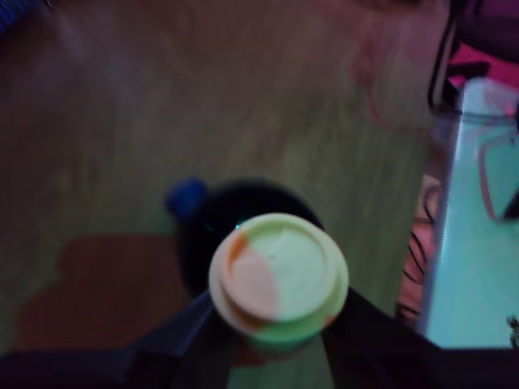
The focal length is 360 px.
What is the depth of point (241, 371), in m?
0.253
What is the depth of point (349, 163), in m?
0.339
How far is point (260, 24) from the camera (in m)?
0.398
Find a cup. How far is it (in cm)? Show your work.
Location: (280, 281)
Endpoints: (231, 327), (325, 233)
Span in pixels = √((325 − 231)² + (327 − 233)²) = 133 px
Actual span ≈ 3.5 cm
Distance from the camera = focal length × actual span / span in pixels = 360 × 3.5 / 133 = 9.5 cm
